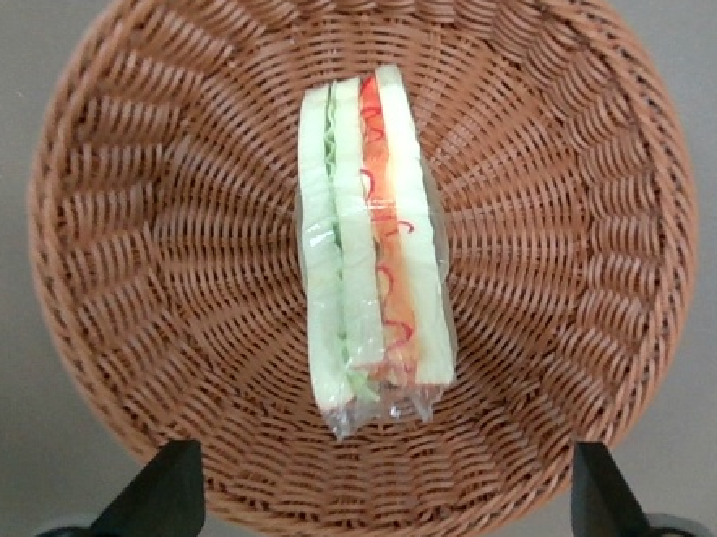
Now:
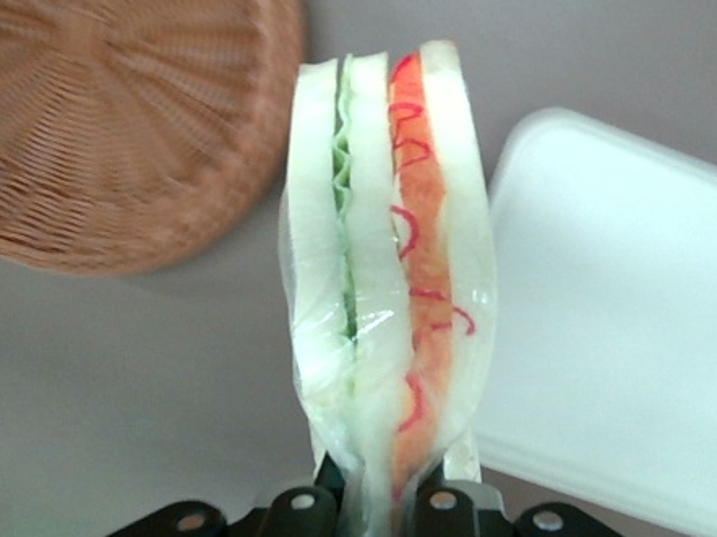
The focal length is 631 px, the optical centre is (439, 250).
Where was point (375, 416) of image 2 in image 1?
moved
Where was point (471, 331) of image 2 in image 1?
moved
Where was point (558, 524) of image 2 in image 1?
on the gripper
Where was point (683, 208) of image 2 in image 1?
out of view
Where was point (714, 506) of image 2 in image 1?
out of view
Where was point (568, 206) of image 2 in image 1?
out of view
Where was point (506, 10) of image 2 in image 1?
out of view
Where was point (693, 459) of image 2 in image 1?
out of view
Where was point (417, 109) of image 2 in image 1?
moved
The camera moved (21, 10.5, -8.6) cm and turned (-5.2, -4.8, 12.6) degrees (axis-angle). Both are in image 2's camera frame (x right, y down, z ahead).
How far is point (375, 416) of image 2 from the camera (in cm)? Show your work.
In image 1: it moved, so can't triangulate
Depth by eye ≈ 12.6 cm
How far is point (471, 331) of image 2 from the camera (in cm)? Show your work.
In image 1: it moved, so can't triangulate
Depth by eye ≈ 12.9 cm
